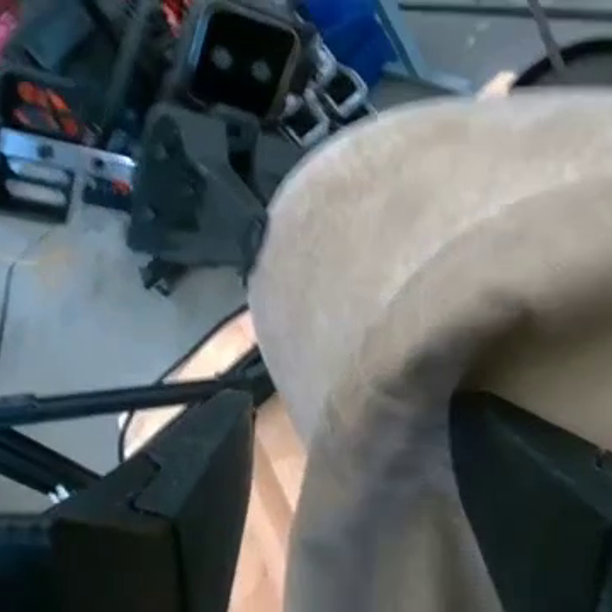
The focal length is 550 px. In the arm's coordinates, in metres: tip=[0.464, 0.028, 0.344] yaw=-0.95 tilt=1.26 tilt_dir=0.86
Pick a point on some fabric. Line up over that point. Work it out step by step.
Fabric: at (561, 252)
Going straight down, the gripper lands at: (350, 403)
Offset right in the picture ≈ 0.047 m
Offset up in the picture ≈ 0.008 m
Picture right, in the arm's axes = (cos(yaw), sin(yaw)) = (cos(-0.95), sin(-0.95)) = (0.582, -0.813)
Picture up, in the arm's axes = (-sin(yaw), cos(yaw)) = (0.813, 0.582)
Move = offset right × picture right + offset up × picture up = 0.047 × (0.582, -0.813) + 0.008 × (0.813, 0.582) = (0.034, -0.034) m
Goal = tip + move = (0.464, 0.028) + (0.034, -0.034) = (0.498, -0.006) m
Distance to move = √(0.034² + (-0.034)²) = 0.048 m
Lined up already (within 0.02 m)? 0.048 ≥ 0.02, so no
